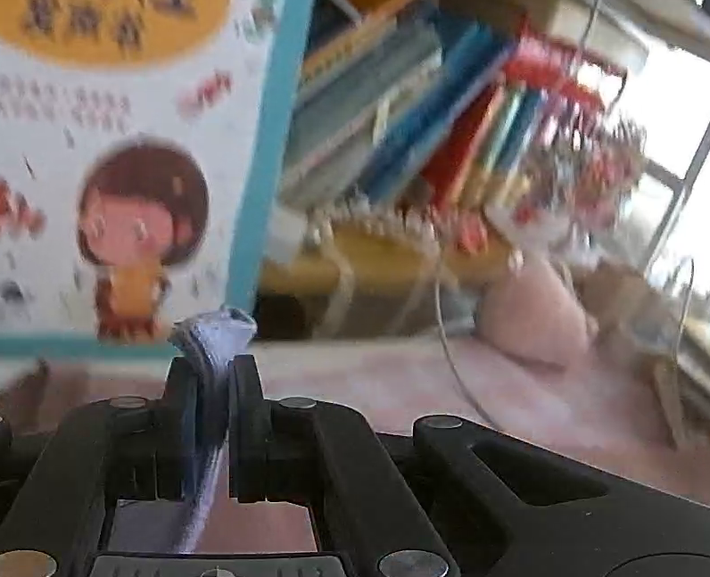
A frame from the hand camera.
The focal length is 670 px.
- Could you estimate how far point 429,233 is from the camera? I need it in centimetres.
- 50.3 cm
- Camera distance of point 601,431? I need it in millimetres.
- 486 mm
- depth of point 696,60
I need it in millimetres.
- 657 mm
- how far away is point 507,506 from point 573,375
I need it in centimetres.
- 50.6 cm
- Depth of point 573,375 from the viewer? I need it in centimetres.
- 54.9 cm
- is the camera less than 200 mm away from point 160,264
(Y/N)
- N
